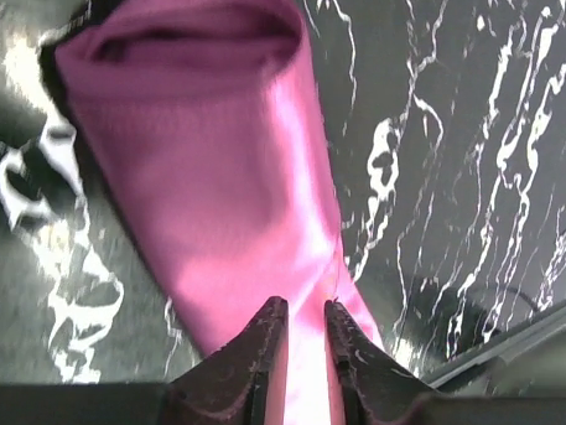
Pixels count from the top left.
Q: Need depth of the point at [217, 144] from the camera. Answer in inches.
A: 6 inches.
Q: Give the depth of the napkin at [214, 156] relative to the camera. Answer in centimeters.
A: 15 centimeters.
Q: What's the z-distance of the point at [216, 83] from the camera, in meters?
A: 0.14 meters.
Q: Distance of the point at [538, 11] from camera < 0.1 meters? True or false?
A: False.
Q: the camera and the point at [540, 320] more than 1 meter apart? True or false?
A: False.
